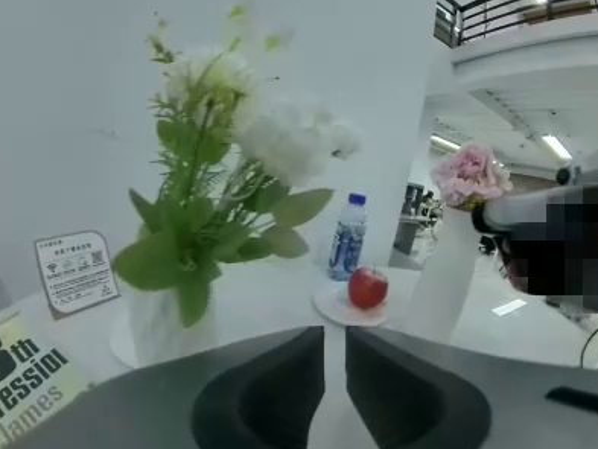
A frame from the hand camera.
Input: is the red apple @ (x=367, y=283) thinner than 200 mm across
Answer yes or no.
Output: yes
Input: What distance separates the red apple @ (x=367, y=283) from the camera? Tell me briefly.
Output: 417 mm, roughly.
